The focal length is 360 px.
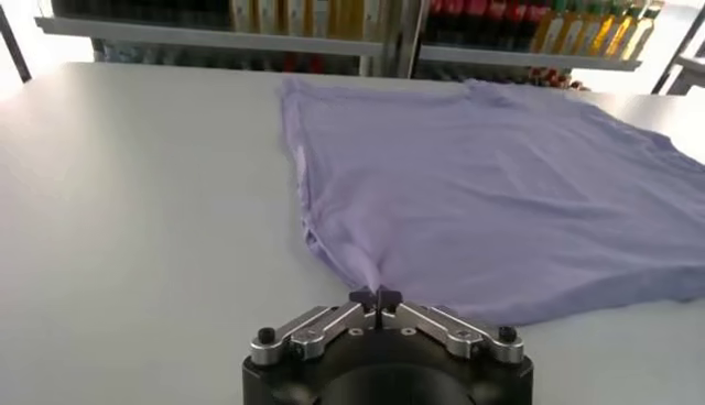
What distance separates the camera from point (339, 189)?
1.096 feet

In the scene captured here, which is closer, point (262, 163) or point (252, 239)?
point (252, 239)

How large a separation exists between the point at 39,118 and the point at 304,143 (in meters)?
0.281

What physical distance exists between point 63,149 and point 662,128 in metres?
0.830

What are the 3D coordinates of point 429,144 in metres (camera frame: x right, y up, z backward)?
(0.091, 0.076, -0.434)

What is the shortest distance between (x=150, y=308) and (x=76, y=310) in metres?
0.040

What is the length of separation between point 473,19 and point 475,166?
914mm

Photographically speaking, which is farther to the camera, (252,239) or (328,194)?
(328,194)

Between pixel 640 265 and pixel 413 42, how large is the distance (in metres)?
0.860

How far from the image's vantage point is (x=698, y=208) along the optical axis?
39.5 centimetres

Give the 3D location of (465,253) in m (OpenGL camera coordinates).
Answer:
(0.090, -0.036, -0.290)

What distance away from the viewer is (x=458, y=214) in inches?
12.99

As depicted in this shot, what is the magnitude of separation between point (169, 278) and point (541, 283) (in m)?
0.268

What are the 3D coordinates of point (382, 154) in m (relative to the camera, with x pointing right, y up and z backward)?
(0.033, 0.059, -0.399)

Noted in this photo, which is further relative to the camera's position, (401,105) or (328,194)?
(401,105)

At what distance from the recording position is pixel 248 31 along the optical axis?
99.8 cm

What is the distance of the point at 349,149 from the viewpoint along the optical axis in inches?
15.72

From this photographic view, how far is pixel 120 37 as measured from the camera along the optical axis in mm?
936

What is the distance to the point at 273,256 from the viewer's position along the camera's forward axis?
26.8 cm

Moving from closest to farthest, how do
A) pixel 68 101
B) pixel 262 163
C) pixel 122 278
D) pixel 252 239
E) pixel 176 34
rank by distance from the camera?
pixel 122 278 < pixel 252 239 < pixel 262 163 < pixel 68 101 < pixel 176 34

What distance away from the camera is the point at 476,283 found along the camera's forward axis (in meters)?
0.277

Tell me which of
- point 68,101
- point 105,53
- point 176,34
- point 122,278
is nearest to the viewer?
point 122,278

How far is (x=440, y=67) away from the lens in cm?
135.1
